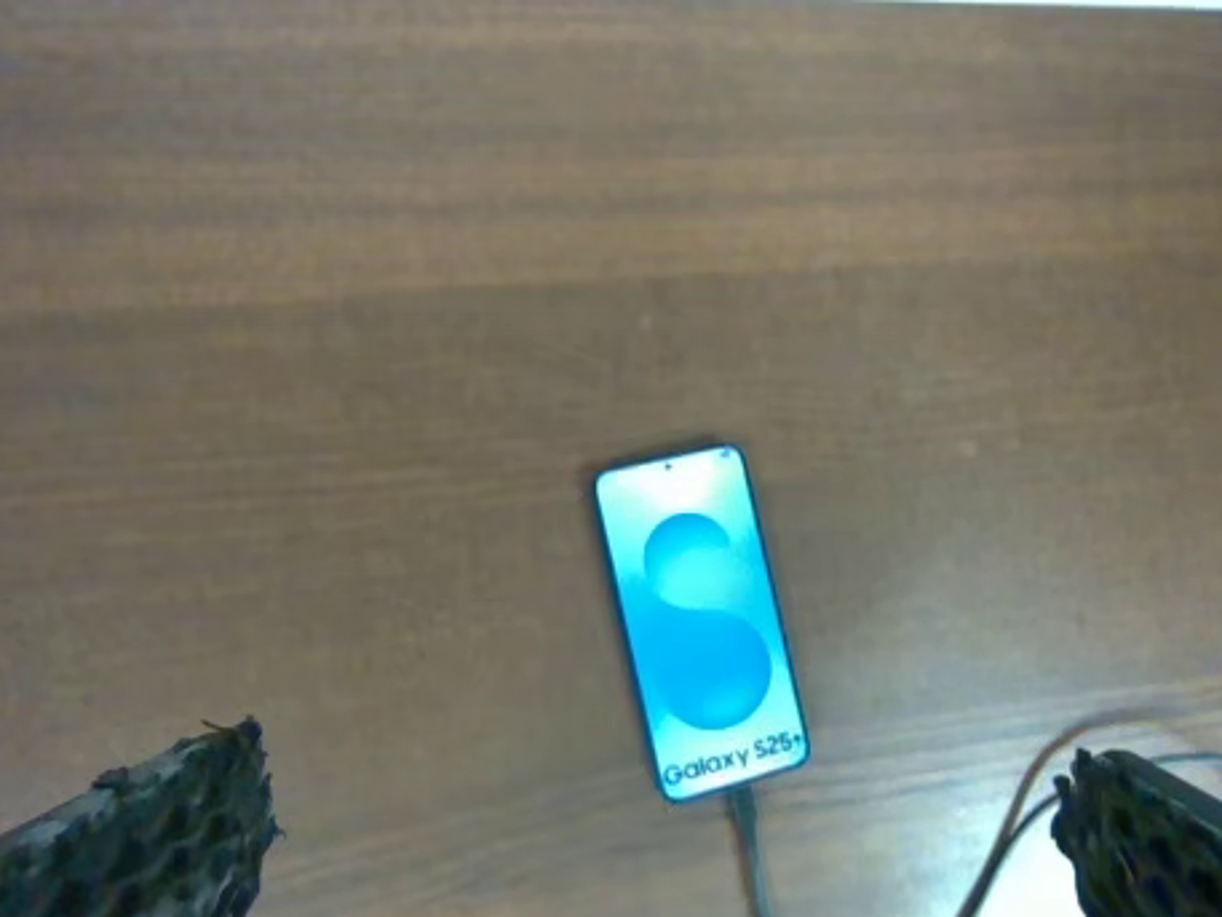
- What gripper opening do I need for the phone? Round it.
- around 7 cm
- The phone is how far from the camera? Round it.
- around 41 cm
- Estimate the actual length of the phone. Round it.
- around 16 cm
